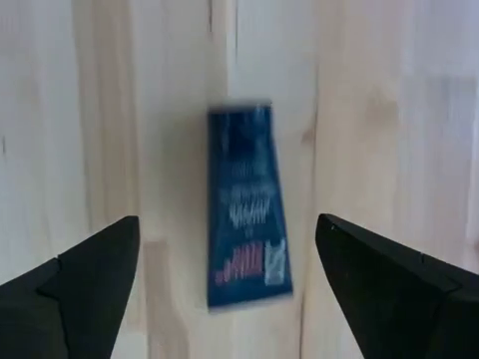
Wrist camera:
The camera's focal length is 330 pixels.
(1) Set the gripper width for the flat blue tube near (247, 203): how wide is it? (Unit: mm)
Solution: 33 mm
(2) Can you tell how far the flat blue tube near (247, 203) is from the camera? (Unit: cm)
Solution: 14.1 cm
